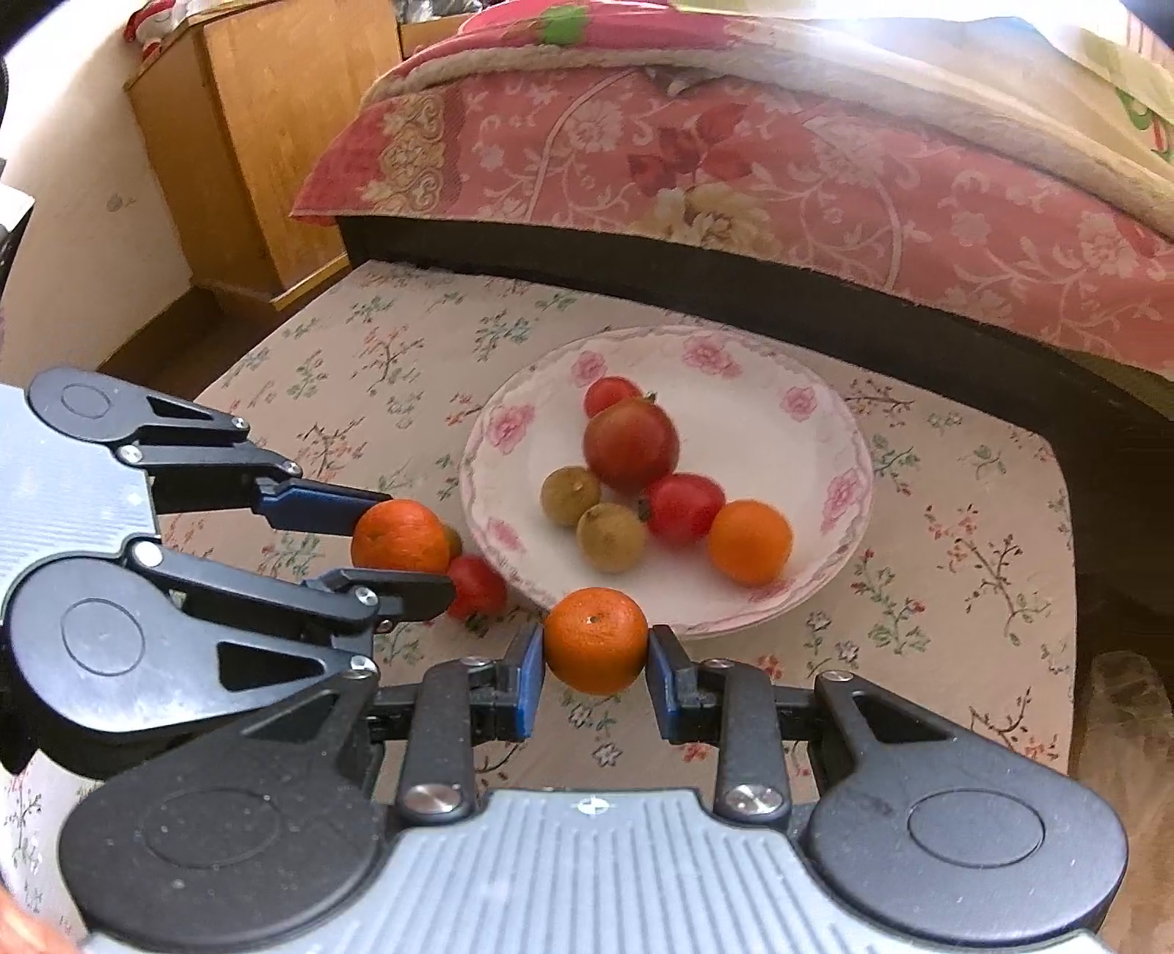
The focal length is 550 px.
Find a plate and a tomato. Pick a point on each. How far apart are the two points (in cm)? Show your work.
Plate: pixel (844, 456), depth ~ 22.9 cm
Tomato: pixel (479, 586), depth ~ 21.5 cm
Offset across the image ~ 16.9 cm
Depth offset = 22.9 - 21.5 = 1.4 cm
Straight-line distance = sqrt(offset across the image**2 + depth offset**2) = sqrt(16.9**2 + 1.4**2) = 17.0 cm
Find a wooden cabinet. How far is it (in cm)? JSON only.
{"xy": [263, 148], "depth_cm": 57.2}
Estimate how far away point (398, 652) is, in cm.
22.1
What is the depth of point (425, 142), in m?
0.36
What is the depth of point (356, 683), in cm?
8.6
